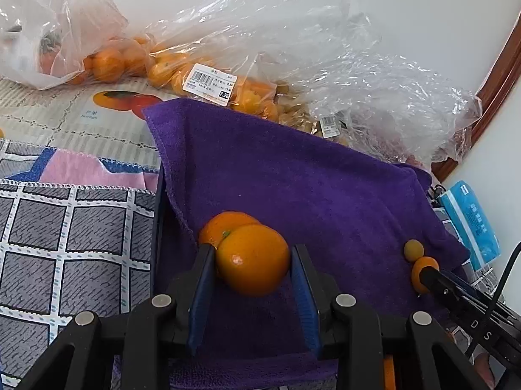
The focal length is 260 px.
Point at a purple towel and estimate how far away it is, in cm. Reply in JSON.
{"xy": [354, 209], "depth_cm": 26.1}
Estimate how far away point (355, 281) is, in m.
0.192
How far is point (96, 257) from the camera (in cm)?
12.2
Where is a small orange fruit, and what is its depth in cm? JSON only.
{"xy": [225, 222], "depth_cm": 14.4}
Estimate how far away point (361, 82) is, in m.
0.296
